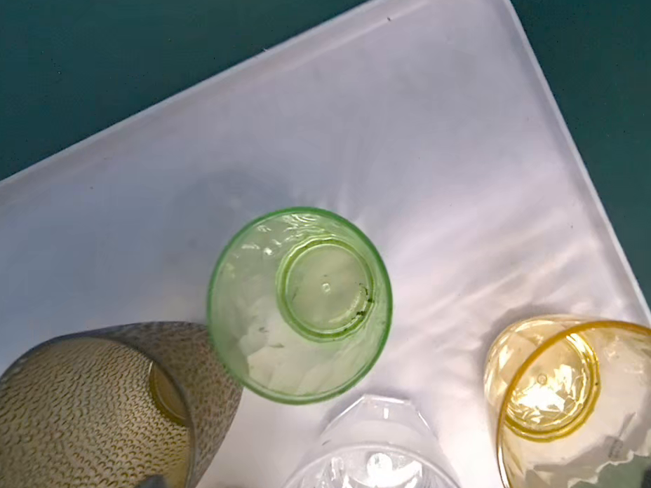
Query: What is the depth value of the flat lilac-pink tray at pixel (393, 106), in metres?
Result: Somewhere near 0.258 m.
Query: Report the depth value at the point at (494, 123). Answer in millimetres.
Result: Somewhere near 249 mm.
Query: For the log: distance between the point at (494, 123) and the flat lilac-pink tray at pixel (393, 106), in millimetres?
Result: Around 58 mm, point to point.
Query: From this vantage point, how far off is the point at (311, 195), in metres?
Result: Somewhere near 0.265 m.
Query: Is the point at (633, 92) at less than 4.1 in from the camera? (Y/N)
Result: N
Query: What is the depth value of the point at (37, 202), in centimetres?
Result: Maybe 28.8 cm.
